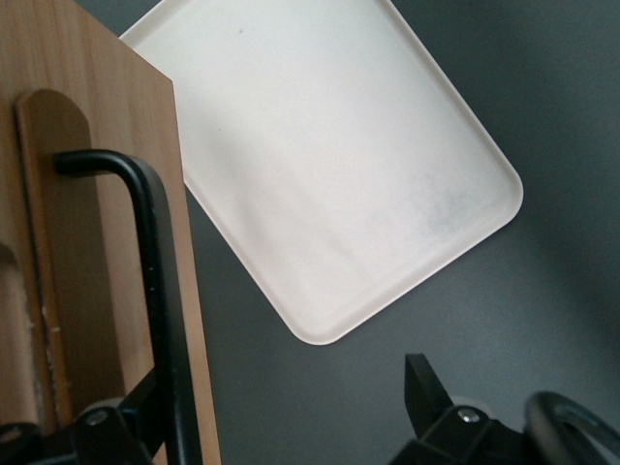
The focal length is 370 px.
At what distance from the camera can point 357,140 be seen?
0.371 meters

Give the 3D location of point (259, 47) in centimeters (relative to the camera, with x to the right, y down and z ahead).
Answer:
(-5.6, -18.6, 37.4)

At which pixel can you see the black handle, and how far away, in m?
(155, 281), 0.116 m

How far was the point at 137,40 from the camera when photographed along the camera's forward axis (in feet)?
1.259

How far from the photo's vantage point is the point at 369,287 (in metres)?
0.378

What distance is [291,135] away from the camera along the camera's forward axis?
1.236ft

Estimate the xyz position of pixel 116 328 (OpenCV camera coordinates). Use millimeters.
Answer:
(-79, 38, 147)

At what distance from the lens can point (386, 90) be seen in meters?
0.365

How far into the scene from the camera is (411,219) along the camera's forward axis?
371mm

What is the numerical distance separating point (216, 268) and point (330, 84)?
22.2 cm

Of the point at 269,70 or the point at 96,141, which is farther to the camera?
the point at 269,70

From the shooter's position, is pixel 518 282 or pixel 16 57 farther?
pixel 518 282

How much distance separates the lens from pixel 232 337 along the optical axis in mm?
397

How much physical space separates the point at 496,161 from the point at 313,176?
0.178 metres

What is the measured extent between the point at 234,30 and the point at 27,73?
0.965 ft

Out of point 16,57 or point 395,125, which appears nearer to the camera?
point 16,57

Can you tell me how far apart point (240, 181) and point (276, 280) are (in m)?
0.108

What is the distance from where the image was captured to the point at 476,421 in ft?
0.305
